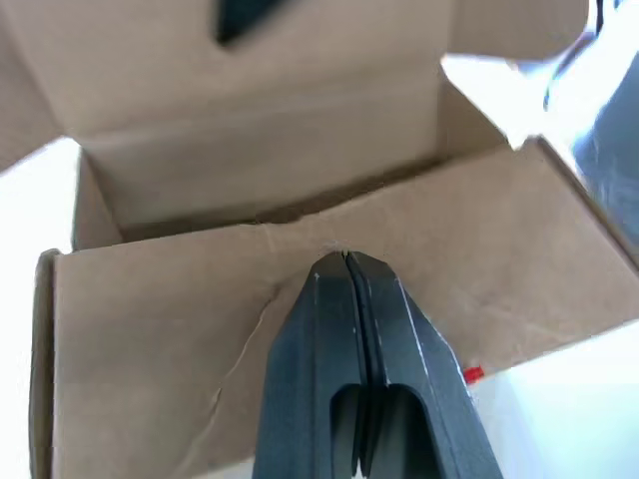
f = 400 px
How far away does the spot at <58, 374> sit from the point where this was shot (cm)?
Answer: 8.9 cm.
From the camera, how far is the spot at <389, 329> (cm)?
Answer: 6.5 cm.
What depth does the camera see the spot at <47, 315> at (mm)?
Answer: 99 mm.
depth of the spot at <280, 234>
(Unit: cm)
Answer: 11.1 cm.
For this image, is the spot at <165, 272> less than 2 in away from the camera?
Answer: No.
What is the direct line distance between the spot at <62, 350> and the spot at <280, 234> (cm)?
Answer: 6.0 cm.
